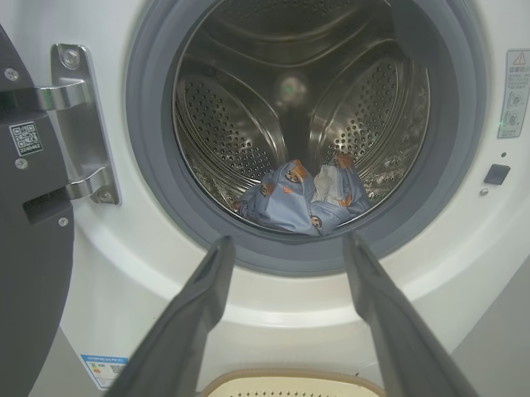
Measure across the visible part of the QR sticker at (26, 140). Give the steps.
Actual size ≈ 2.0 cm
Edge pixels: (21, 123), (31, 153)
Apparent size = sqrt((31 - 21)^2 + (153 - 123)^2) = 32 px
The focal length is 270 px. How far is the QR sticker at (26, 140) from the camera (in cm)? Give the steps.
Distance = focal length * actual size / apparent size = 270 * 2.0 / 32 = 16.9 cm
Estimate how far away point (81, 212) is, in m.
0.248
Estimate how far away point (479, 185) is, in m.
0.279
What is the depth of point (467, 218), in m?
0.301
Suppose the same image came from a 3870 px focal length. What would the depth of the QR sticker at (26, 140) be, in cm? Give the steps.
Distance = focal length * actual size / apparent size = 3870 * 2.0 / 32 = 241.9 cm
